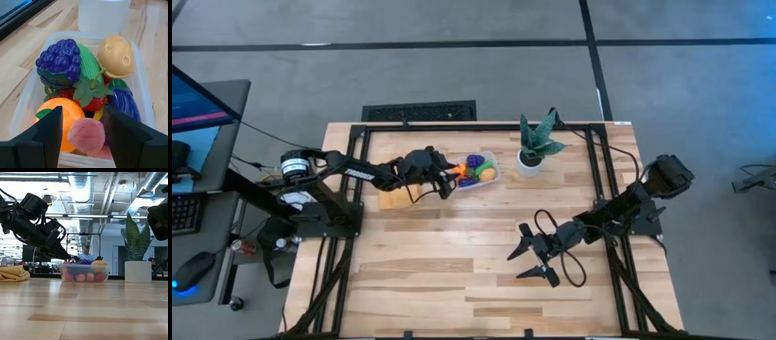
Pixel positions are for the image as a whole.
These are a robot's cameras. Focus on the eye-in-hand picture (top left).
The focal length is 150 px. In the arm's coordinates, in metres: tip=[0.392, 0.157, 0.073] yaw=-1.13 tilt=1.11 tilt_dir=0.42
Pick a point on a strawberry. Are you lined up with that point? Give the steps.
Strawberry: pixel (89, 95)
Spot straight below the gripper: (74, 151)
Error right in the image ≈ 0.011 m
Error up in the image ≈ 0.029 m
Image right, in the arm's axes = (cos(yaw), sin(yaw)) = (cos(-1.13), sin(-1.13)) = (0.427, -0.904)
Image up, in the arm's axes = (-sin(yaw), cos(yaw)) = (0.904, 0.427)
Move = error right · image right + error up · image up = 0.011 · (0.427, -0.904) + 0.029 · (0.904, 0.427) = (0.031, 0.002) m
New position = tip + move = (0.392, 0.157) + (0.031, 0.002) = (0.423, 0.159) m
Length of the move = √(0.031² + 0.002²) = 0.031 m
Lined up (within 0.02 m)? 0.031 ≥ 0.02, so no
